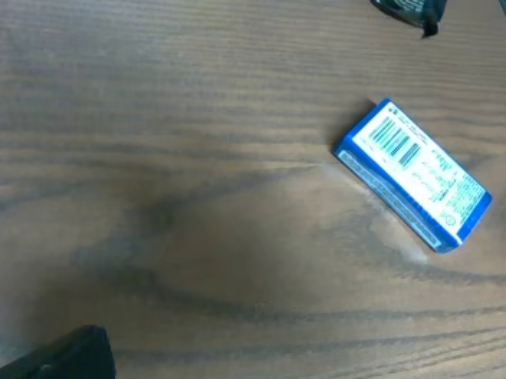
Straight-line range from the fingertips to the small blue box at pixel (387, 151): 0.145 m.
